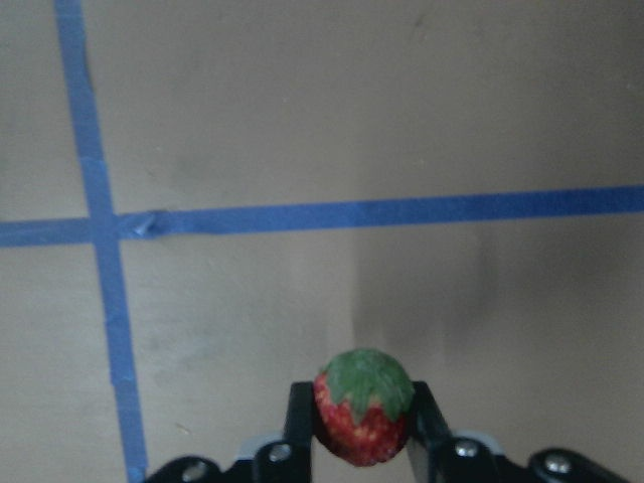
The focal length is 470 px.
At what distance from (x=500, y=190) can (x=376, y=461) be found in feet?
0.337

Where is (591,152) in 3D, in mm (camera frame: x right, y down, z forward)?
(96, -33, 168)

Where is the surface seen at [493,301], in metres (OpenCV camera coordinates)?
(0.065, 0.022, 0.178)

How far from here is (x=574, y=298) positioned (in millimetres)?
177

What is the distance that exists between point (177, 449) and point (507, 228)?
157 millimetres

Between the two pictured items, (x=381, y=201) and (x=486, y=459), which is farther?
(x=381, y=201)

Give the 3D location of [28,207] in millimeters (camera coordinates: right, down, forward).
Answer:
(-112, -13, 176)

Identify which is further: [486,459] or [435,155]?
[435,155]

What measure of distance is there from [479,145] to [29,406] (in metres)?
0.205

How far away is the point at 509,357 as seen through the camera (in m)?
0.181

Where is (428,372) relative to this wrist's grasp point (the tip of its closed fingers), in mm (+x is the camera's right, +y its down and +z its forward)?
(29, -7, 23)

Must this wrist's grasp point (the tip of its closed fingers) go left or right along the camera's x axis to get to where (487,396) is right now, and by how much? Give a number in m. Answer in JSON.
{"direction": "right", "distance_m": 0.053}

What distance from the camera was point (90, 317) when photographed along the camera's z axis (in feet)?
0.600

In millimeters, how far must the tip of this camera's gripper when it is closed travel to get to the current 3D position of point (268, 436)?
48

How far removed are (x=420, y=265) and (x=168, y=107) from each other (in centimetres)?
10.9

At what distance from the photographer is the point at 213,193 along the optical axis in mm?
174

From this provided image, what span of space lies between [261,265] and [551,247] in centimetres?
10.9

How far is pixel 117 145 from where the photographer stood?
0.171 m

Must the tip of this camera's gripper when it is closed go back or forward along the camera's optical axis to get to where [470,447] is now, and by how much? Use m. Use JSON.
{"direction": "back", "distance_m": 0.048}

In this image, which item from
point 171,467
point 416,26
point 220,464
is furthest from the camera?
point 220,464

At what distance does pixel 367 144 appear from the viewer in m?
0.169

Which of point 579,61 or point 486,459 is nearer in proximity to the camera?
point 486,459

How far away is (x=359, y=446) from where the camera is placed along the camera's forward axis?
128mm

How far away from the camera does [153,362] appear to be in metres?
0.185

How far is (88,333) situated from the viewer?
18.4 centimetres

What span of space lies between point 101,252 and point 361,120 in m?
0.110

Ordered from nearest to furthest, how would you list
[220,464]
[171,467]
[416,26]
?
1. [171,467]
2. [416,26]
3. [220,464]
